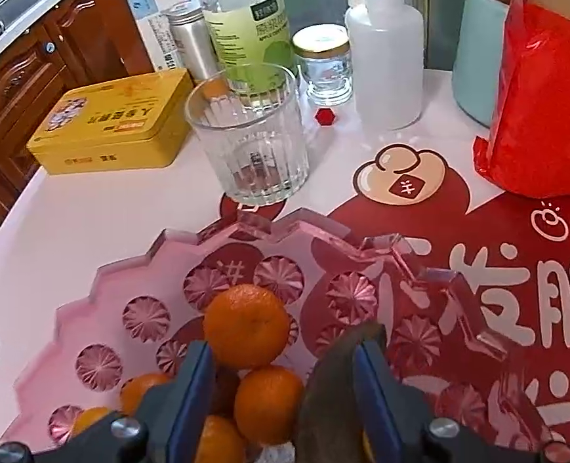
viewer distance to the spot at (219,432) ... 0.190 m
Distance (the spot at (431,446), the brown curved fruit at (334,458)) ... 0.104 m
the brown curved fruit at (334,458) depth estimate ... 0.158 m
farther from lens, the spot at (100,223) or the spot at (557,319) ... the spot at (100,223)
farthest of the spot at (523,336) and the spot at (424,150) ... the spot at (424,150)
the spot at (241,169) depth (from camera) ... 0.292 m
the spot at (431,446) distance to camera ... 0.071 m
